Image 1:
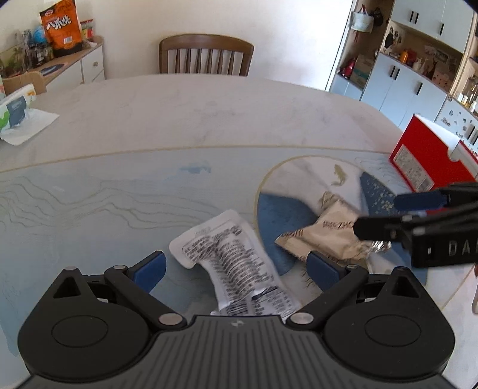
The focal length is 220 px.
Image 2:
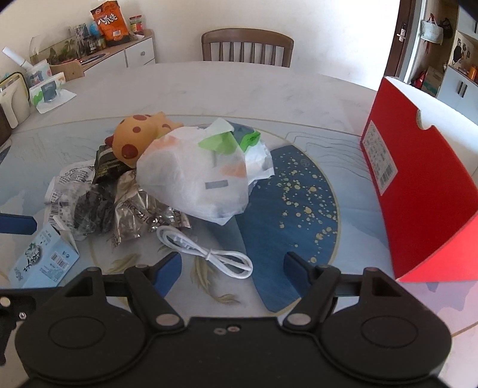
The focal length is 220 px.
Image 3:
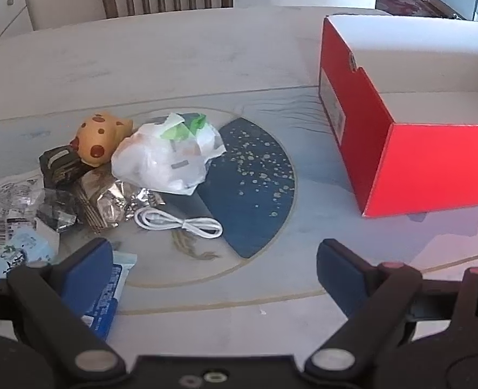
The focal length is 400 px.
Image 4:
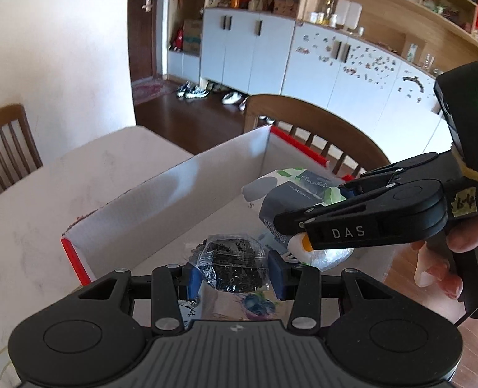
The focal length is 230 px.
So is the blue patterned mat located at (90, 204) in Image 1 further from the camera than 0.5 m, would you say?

no

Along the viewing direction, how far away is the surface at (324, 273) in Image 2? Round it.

It's 0.09 m away.

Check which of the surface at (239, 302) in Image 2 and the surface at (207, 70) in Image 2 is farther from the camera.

Farther: the surface at (207, 70) in Image 2

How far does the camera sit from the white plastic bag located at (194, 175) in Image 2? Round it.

The depth is 0.14 m.

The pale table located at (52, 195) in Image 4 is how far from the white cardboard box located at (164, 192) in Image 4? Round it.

About 0.26 m apart.

